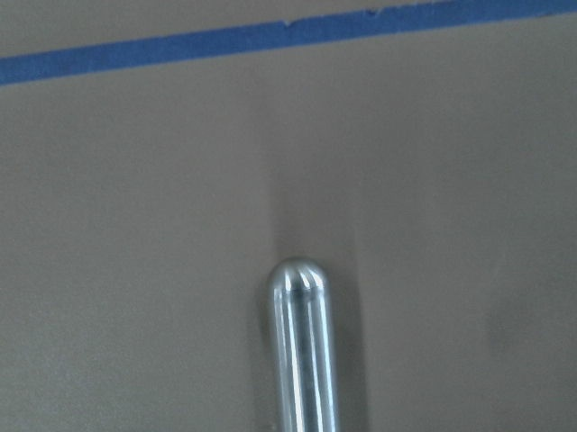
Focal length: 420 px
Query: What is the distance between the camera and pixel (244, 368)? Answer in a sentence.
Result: The estimated depth of pixel (244, 368) from the camera is 0.177 m.
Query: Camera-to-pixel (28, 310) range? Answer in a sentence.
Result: Pixel (28, 310) is at a depth of 0.172 m.
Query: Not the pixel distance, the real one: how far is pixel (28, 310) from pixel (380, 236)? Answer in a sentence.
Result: Measured in 3D, the distance from pixel (28, 310) to pixel (380, 236) is 0.147 m.
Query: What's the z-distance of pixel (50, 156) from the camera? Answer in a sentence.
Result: Judging by eye, pixel (50, 156) is 0.162 m from the camera.
